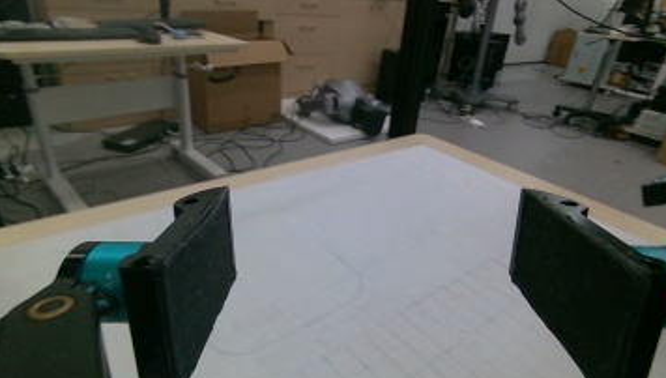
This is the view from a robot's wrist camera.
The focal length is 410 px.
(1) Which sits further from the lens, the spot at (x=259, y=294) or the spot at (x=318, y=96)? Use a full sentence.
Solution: For the spot at (x=318, y=96) versus the spot at (x=259, y=294), the deeper object is the spot at (x=318, y=96).
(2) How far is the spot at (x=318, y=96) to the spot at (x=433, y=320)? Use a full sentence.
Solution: The distance from the spot at (x=318, y=96) to the spot at (x=433, y=320) is 2.48 m.
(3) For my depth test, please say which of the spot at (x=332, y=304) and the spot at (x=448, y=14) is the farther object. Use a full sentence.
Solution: Out of the spot at (x=332, y=304) and the spot at (x=448, y=14), the one further from the camera is the spot at (x=448, y=14).
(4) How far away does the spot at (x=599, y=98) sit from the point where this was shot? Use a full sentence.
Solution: Measured from the camera, the spot at (x=599, y=98) is 3.75 m away.
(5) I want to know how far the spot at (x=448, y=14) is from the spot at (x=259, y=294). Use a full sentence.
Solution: The vector from the spot at (x=448, y=14) to the spot at (x=259, y=294) has a length of 3.72 m.
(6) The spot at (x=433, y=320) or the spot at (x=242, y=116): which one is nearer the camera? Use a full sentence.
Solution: Between the spot at (x=433, y=320) and the spot at (x=242, y=116), the lens is nearest to the spot at (x=433, y=320).
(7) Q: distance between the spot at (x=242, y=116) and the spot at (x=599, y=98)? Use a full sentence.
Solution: The distance separating the spot at (x=242, y=116) and the spot at (x=599, y=98) is roughly 3.30 m.
